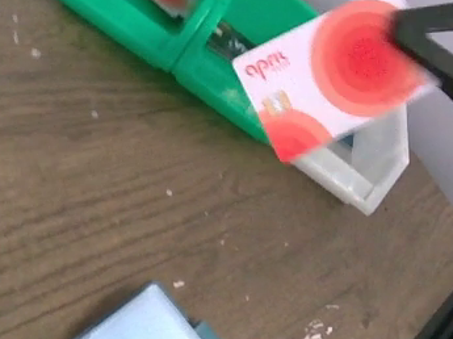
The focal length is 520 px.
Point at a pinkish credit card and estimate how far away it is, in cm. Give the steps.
Position in the image: (331, 75)
Edges: (257, 112), (393, 46)
Size in pixels = √((393 - 257)² + (112 - 46)²) = 151 px
Physical size ≈ 7.0 cm
Distance = focal length · physical size / size in pixels = 520 · 7.0 / 151 = 24.1 cm
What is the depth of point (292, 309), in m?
0.43
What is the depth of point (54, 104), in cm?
38.9
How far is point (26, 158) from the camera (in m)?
0.35
